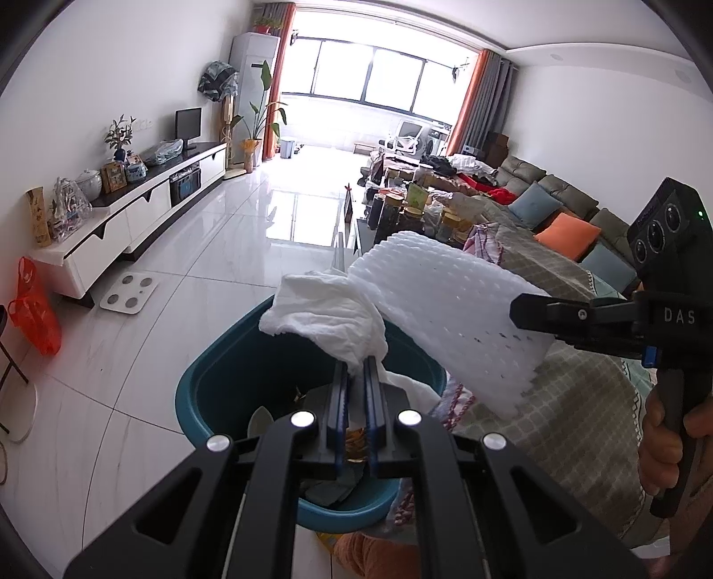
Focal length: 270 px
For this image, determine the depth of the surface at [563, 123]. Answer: 1.709 meters
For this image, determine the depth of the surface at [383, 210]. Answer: 1.041 meters
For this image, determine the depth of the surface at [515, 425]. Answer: 0.134 meters
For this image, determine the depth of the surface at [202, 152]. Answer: 1.654 meters
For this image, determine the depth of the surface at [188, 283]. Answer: 1.134 meters
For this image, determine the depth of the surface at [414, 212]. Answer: 1.025 meters
